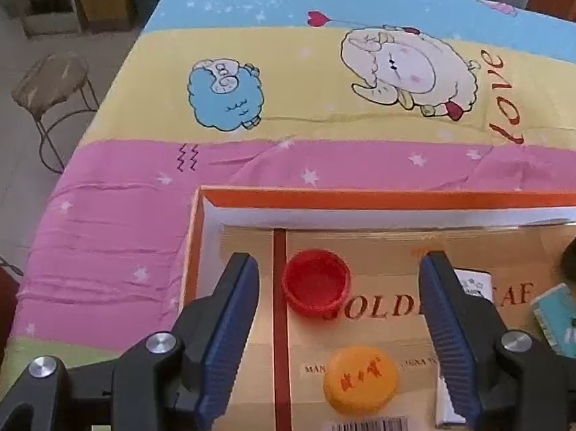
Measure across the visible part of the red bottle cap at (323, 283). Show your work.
True span ≈ 3.0 cm
Edge pixels: (282, 283), (349, 283)
Span in pixels = 349 - 282 = 67 px
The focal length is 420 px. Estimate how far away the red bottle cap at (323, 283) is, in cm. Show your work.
Distance from the camera = focal length · true span / span in pixels = 420 · 3.0 / 67 = 18.8 cm
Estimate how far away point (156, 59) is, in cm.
29.1
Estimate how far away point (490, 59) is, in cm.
34.6
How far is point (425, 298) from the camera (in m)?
0.109
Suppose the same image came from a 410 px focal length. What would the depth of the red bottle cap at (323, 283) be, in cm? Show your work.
Distance from the camera = focal length · true span / span in pixels = 410 · 3.0 / 67 = 18.4 cm
